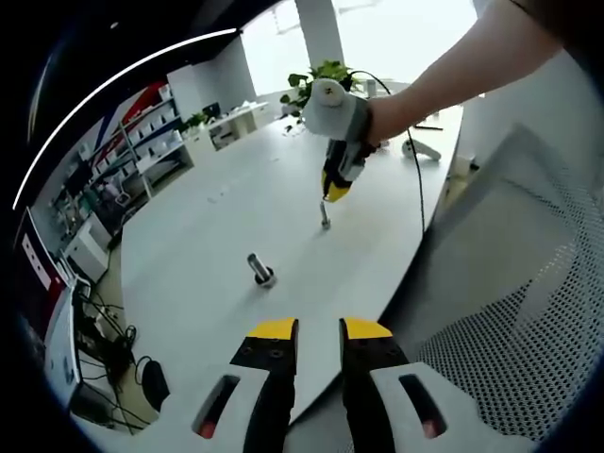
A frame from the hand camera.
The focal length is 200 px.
A string stretched from the spot at pixel [167, 178] to the spot at pixel [231, 342] would measure 5475 millimeters.
Of the spot at pixel [231, 342] and the spot at pixel [167, 178], nearest the camera position is the spot at pixel [231, 342].
The spot at pixel [345, 75] lies at a distance from the spot at pixel [278, 340] of about 1122 millimeters.
Seen from the camera, the spot at pixel [470, 141] lies at a depth of 1545 millimeters.
Depth-wise, the spot at pixel [345, 75] exceeds the spot at pixel [385, 316] by 535 millimeters.
Of the two, the spot at pixel [264, 254] and the spot at pixel [278, 340], the farther is the spot at pixel [264, 254].
A string stretched from the spot at pixel [470, 141] to the spot at pixel [264, 254] would measure 2399 millimeters.
